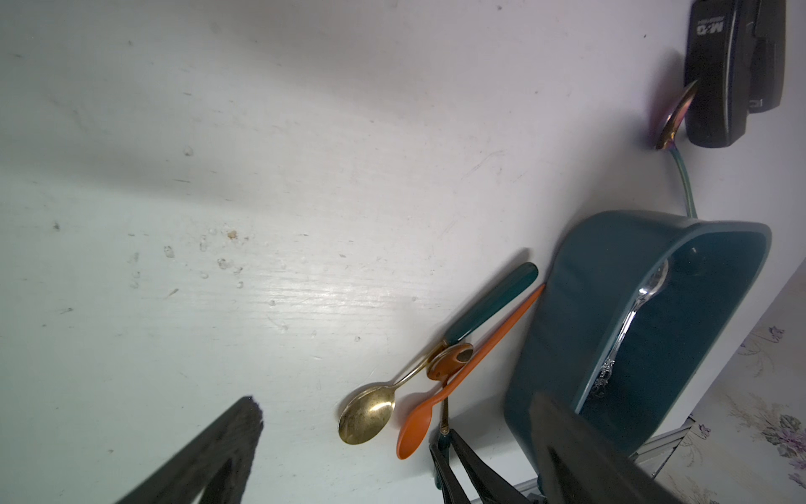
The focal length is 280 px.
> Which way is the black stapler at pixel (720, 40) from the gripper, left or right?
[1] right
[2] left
1
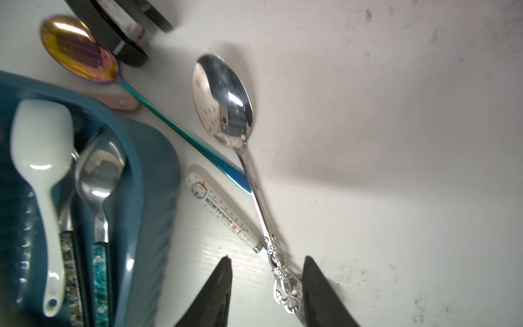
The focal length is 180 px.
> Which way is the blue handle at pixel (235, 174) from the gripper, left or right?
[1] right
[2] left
2
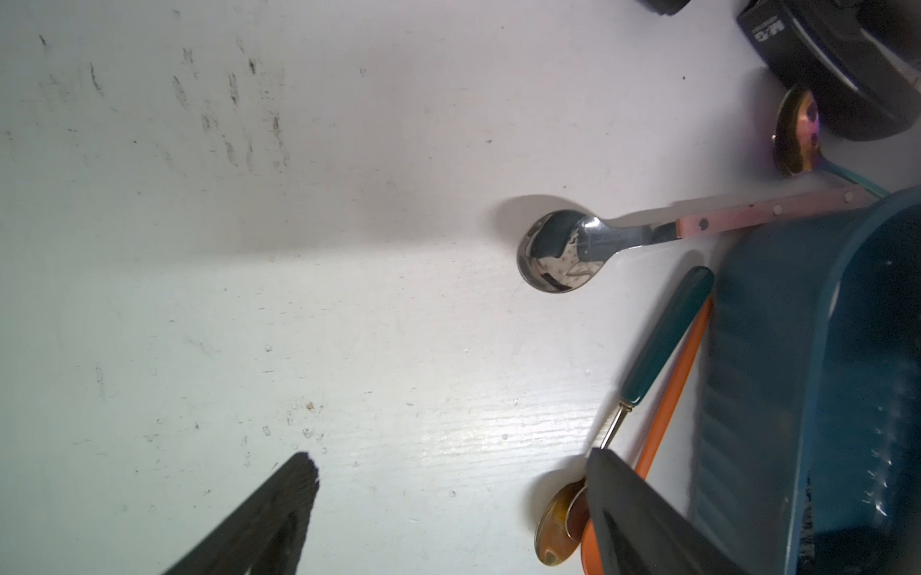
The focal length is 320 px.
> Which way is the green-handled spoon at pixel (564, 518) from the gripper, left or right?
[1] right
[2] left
1
